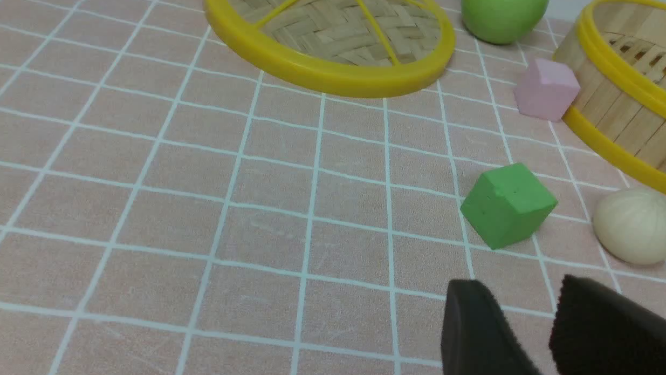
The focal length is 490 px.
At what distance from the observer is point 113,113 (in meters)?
0.297

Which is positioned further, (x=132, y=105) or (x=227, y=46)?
(x=227, y=46)

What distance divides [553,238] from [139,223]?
24.9cm

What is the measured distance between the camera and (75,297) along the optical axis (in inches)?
8.44

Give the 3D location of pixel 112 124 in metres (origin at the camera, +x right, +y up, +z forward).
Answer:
(-0.130, 0.037, 0.290)

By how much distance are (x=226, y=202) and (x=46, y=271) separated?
3.57 inches

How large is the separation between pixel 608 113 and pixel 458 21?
0.602 feet

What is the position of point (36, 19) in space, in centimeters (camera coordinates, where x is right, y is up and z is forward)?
(-20.5, 11.7, 34.0)

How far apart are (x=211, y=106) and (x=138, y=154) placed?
0.208 feet

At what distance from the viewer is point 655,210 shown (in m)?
0.299

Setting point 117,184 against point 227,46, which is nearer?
point 117,184

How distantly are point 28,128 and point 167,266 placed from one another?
121mm

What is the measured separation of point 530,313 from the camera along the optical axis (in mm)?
268

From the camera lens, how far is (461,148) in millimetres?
357

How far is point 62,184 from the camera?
253mm

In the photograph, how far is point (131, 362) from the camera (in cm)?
20.1

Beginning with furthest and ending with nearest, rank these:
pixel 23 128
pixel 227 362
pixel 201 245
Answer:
pixel 23 128
pixel 201 245
pixel 227 362

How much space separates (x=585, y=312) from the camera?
101mm

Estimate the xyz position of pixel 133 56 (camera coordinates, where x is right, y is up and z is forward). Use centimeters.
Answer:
(-13.7, 9.0, 33.8)

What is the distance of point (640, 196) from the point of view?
1.009ft

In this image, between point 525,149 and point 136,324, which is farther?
point 525,149

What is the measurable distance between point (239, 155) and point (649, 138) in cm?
30.1

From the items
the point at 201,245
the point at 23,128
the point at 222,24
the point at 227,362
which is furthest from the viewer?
the point at 222,24
